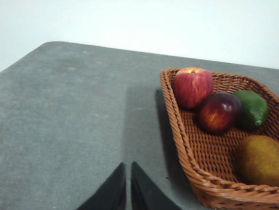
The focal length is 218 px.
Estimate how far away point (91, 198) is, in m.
0.085
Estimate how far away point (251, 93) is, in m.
0.363
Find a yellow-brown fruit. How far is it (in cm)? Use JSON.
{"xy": [258, 159], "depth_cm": 24.1}
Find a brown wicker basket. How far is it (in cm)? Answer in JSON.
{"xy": [181, 136], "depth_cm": 24.8}
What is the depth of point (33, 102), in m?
0.379
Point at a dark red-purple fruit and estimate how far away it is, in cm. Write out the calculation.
Position in the image: (217, 112)
Opposite edges: (204, 130), (233, 95)
Size in the image = √((233 - 204)² + (130 - 95)²) = 45 px
Physical size ≈ 6.7 cm
Depth = focal length · physical size / size in the image = 218 · 6.7 / 45 = 32.5 cm
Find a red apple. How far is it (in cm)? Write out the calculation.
Position in the image: (192, 86)
Opposite edges: (193, 67), (193, 108)
Size in the image = 108 - 67 = 41 px
Physical size ≈ 7.3 cm
Depth = focal length · physical size / size in the image = 218 · 7.3 / 41 = 38.8 cm
